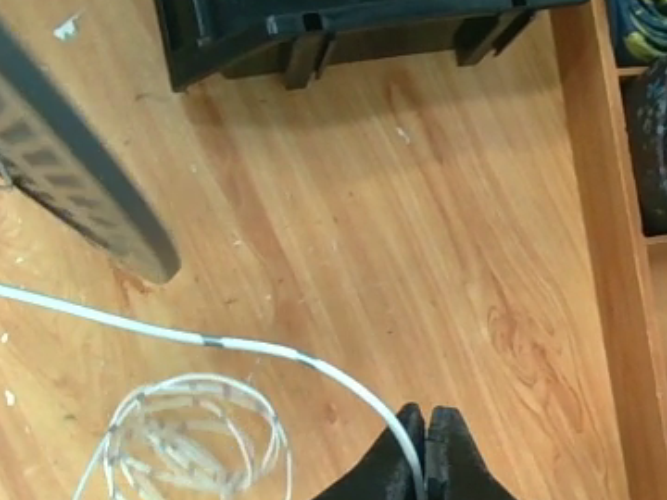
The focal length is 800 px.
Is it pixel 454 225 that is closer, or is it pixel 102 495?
pixel 102 495

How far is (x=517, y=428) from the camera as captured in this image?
1.319ft

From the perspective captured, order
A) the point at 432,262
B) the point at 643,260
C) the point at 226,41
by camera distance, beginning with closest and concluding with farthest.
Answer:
the point at 226,41 → the point at 643,260 → the point at 432,262

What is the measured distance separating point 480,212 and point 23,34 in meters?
0.226

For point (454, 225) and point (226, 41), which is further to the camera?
point (454, 225)

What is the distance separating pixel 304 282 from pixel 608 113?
0.555ft

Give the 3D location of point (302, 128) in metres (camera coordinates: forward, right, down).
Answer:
(0.403, -0.013, -0.058)

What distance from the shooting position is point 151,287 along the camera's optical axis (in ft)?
1.261

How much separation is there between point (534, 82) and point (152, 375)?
0.244 meters

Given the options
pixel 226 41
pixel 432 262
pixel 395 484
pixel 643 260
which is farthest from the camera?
pixel 432 262

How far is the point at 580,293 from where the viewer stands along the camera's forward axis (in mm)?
415

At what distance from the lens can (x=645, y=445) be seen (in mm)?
384

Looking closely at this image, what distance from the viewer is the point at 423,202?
1.337 ft

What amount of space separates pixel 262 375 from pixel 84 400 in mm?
79

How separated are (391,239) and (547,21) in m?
0.148

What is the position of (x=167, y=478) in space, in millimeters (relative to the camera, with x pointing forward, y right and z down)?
(376, -75, 106)

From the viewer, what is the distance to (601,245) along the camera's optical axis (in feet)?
1.319

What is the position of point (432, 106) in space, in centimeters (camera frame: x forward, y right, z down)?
(41.4, 5.2, -7.3)

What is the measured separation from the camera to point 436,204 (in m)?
0.409

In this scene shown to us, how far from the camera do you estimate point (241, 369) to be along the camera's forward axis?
0.386 metres

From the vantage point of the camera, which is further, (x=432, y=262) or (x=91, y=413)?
(x=432, y=262)

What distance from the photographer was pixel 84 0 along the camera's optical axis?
0.395 meters

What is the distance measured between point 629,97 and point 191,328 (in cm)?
23.5
